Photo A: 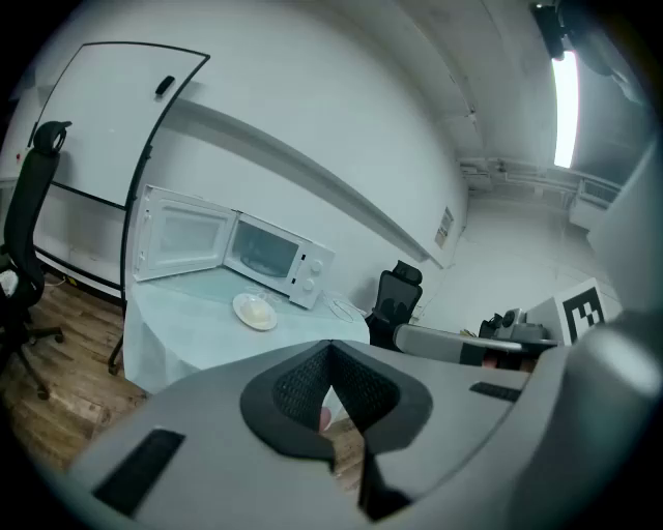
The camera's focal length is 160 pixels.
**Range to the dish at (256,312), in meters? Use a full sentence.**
The range from the camera to the dish at (256,312) is 0.39 meters.

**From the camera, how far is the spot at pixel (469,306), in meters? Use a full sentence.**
The distance between the lens and the spot at pixel (469,306) is 1.81 meters.

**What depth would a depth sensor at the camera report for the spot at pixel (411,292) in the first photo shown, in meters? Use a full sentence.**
The distance between the lens and the spot at pixel (411,292) in the first photo shown is 1.47 meters.

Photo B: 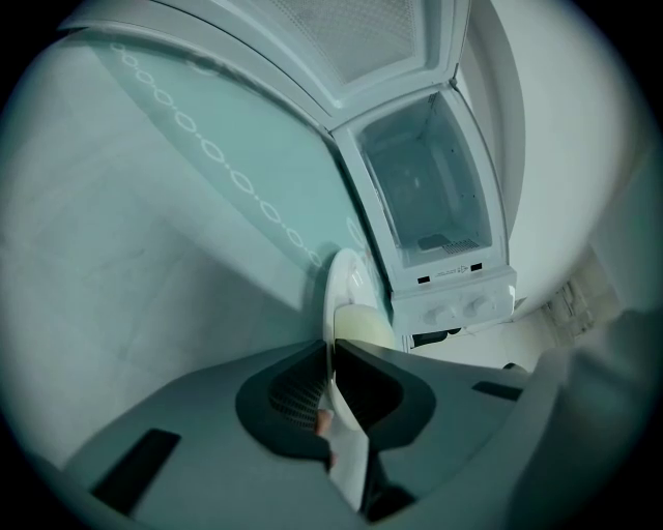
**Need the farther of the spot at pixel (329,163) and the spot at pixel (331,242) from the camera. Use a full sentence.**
Of the spot at pixel (329,163) and the spot at pixel (331,242), the camera is farther from the spot at pixel (329,163).

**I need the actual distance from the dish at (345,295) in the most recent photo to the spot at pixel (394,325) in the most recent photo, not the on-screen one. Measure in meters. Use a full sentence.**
The dish at (345,295) in the most recent photo and the spot at pixel (394,325) in the most recent photo sit about 0.24 meters from each other.

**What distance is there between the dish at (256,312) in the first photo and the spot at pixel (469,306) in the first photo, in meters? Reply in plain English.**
Straight-line distance, the dish at (256,312) in the first photo to the spot at pixel (469,306) in the first photo: 2.69 meters.

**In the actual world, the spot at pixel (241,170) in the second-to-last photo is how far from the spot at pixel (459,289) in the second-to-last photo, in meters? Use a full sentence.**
Taking depth into account, the spot at pixel (241,170) in the second-to-last photo and the spot at pixel (459,289) in the second-to-last photo are 3.02 meters apart.

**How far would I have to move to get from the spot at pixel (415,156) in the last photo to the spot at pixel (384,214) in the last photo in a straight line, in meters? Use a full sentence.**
The real-world distance between the spot at pixel (415,156) in the last photo and the spot at pixel (384,214) in the last photo is approximately 0.30 meters.

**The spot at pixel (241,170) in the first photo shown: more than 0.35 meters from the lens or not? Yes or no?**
yes

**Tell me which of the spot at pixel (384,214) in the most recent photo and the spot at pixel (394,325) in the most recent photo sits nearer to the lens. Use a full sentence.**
Between the spot at pixel (384,214) in the most recent photo and the spot at pixel (394,325) in the most recent photo, the one that comes first in depth is the spot at pixel (384,214) in the most recent photo.

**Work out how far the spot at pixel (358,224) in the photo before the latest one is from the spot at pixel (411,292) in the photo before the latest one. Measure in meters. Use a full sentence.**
As the crow flies, the spot at pixel (358,224) in the photo before the latest one to the spot at pixel (411,292) in the photo before the latest one is 0.85 meters.

